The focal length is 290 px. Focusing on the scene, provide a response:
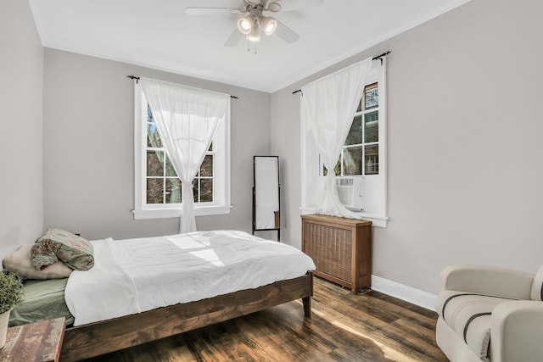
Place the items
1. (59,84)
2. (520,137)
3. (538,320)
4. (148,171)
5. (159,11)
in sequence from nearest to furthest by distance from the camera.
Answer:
(538,320), (520,137), (159,11), (59,84), (148,171)

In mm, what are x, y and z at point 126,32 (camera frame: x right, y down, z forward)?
(-1458, -1496, 2969)

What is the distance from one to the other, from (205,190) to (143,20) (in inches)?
91.1

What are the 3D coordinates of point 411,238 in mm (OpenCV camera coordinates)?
(1359, 562, 2869)

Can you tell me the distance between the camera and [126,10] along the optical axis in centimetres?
259

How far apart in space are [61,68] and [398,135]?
3731 millimetres

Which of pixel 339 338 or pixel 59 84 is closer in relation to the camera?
pixel 339 338

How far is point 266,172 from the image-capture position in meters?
4.54

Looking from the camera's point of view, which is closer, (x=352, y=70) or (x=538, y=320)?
(x=538, y=320)

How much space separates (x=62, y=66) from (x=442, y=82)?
155 inches

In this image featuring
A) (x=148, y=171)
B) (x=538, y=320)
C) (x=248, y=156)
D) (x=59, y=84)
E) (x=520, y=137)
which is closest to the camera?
(x=538, y=320)

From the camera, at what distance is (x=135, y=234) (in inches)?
146

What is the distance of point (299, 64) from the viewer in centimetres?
382

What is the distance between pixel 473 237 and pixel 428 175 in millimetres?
636

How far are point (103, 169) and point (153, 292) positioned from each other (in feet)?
7.29

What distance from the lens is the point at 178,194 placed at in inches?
161

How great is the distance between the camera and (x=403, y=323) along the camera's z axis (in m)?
2.45

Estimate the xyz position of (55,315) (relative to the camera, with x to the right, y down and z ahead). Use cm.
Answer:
(-120, 75, 163)

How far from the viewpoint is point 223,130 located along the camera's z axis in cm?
445

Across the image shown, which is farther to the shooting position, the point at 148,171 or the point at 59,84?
the point at 148,171

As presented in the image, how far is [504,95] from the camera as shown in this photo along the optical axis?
7.34ft

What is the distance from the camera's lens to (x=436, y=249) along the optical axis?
267cm

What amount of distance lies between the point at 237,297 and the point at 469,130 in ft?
7.55
